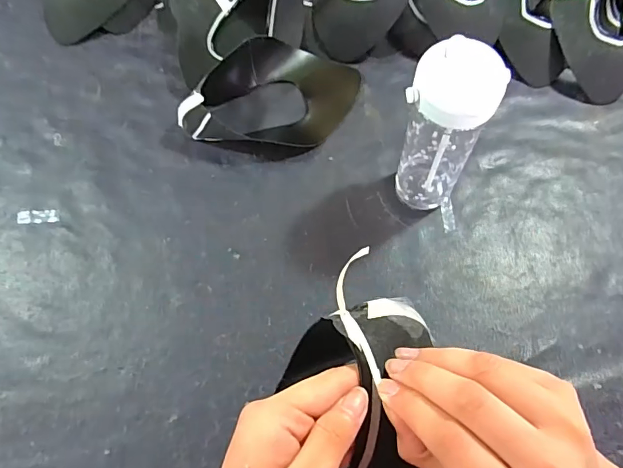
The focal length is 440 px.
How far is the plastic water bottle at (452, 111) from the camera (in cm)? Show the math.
Opposite edges: (486, 43), (400, 200)
Physical span: about 21.0 cm
Span in the image = sqrt((486 - 400)^2 + (200 - 43)^2) = 179 px
Depth = focal length * physical span / span in the image = 440 * 21.0 / 179 = 51.6 cm
